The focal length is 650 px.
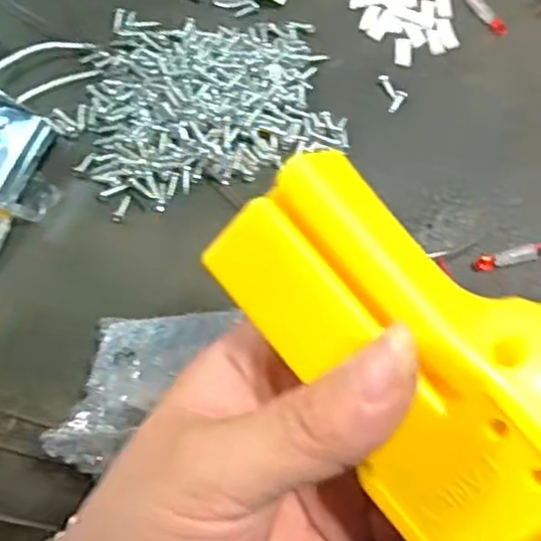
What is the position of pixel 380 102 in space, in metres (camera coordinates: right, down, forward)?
(0.057, -0.087, 0.322)

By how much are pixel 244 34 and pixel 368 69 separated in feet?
0.228

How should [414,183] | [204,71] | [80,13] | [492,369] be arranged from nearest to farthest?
[492,369] < [414,183] < [204,71] < [80,13]

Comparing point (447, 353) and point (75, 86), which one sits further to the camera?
point (75, 86)

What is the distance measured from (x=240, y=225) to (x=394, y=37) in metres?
0.220

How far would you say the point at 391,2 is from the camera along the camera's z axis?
0.347 m

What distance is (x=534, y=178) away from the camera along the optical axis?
11.68 inches

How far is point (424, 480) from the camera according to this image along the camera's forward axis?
6.14 inches

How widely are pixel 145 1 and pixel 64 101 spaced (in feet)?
0.261

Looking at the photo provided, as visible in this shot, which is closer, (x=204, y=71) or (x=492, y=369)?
(x=492, y=369)

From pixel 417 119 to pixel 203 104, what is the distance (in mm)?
108

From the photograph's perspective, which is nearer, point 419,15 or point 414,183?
point 414,183

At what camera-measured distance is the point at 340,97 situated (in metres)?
0.326

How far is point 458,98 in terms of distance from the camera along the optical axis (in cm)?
32.1

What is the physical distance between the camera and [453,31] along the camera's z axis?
0.337m

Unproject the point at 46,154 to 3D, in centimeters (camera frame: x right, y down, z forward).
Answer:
(-10.4, -5.6, 32.8)

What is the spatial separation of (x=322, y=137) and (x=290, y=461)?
0.669 feet

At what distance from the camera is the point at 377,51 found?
0.337m

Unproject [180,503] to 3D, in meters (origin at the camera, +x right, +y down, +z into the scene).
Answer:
(-0.019, 0.051, 0.153)

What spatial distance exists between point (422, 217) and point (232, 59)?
0.130m

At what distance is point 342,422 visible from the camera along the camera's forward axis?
14.3cm

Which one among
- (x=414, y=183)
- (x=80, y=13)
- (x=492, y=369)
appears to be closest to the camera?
(x=492, y=369)

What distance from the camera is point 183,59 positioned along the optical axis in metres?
0.339
